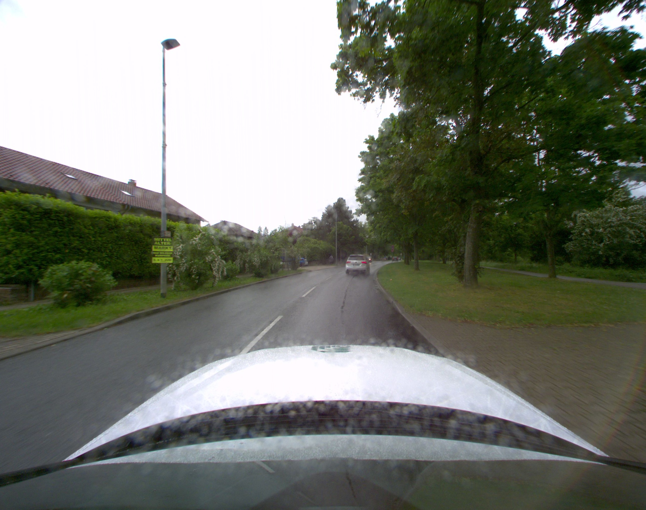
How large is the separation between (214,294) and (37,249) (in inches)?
224

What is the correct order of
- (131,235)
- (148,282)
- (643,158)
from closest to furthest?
(643,158)
(131,235)
(148,282)

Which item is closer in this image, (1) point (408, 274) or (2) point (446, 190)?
(2) point (446, 190)

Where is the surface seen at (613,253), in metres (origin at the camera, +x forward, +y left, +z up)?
(18.49, -21.87, 0.02)

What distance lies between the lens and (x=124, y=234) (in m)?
10.5

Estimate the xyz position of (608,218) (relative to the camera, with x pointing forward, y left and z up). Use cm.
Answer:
(1874, -2183, 271)

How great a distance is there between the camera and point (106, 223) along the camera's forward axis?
32.5 feet

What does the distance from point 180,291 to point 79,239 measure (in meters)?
4.08

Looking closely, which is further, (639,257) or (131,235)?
(639,257)

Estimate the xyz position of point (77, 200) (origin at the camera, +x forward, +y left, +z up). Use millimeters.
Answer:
(17221, 17797, 3721)

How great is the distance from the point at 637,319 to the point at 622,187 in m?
9.01

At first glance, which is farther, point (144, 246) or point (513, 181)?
point (144, 246)

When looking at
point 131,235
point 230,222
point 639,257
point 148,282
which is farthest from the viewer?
point 230,222

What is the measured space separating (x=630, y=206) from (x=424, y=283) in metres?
19.7

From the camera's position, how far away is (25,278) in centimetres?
790

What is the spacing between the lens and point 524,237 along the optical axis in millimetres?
32372

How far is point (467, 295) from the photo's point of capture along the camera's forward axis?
7920mm

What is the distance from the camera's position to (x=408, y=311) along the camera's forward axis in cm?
643

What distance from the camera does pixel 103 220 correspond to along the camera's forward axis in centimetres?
978

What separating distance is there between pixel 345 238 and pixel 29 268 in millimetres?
37509

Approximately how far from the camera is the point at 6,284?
791cm

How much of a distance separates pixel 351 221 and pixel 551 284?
137ft

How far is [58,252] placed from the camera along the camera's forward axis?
338 inches
